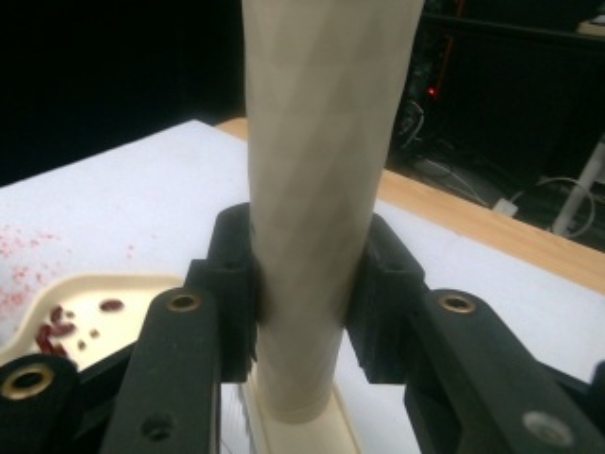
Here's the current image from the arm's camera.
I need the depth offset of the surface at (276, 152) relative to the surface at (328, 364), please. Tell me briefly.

My estimate is -0.040 m.

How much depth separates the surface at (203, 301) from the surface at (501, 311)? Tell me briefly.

0.258 m, approximately.

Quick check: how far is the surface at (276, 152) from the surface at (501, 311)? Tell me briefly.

roughly 0.315 m

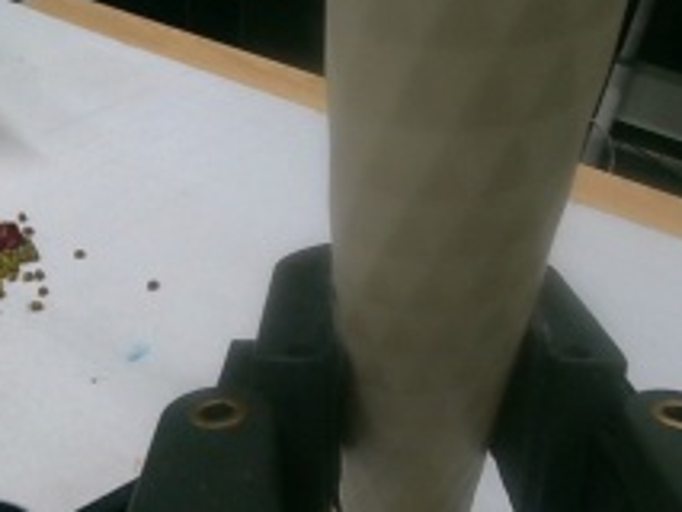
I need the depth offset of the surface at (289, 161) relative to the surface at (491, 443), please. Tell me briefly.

My estimate is 0.373 m.

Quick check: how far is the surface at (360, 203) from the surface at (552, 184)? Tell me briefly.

roughly 0.019 m

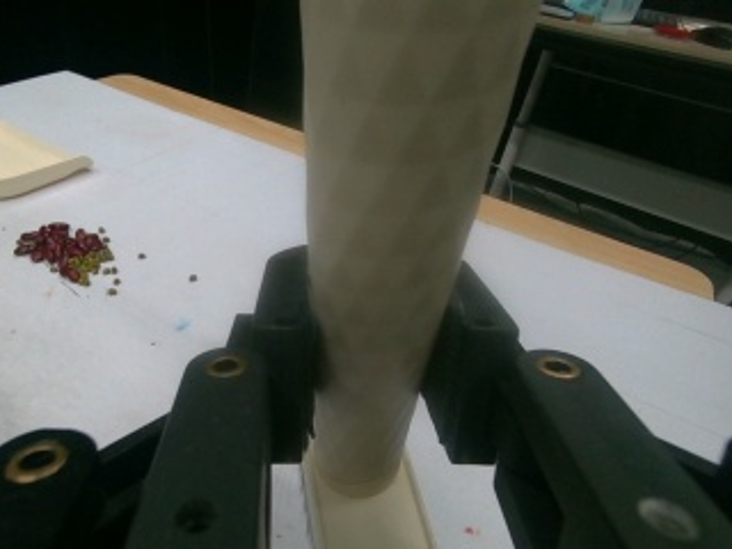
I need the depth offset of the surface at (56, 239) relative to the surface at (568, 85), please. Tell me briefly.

My estimate is -1.173 m.

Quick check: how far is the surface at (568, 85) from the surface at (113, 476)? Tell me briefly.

roughly 1.702 m

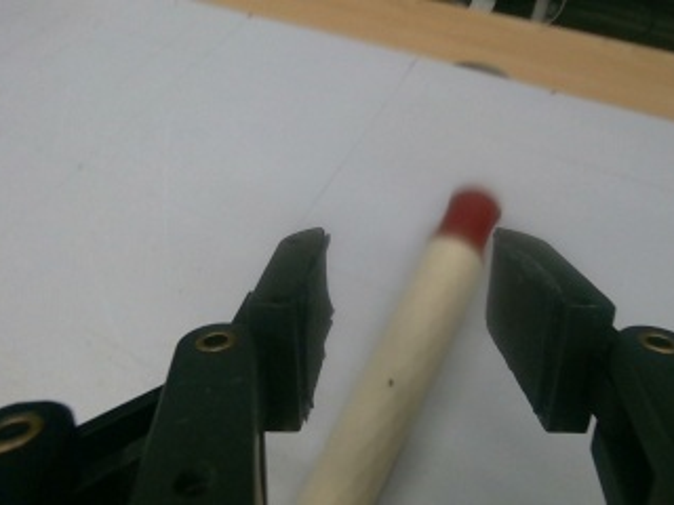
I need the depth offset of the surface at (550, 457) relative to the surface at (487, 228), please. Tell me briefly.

My estimate is -0.029 m.

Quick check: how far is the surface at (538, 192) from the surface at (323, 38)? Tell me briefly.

roughly 0.167 m

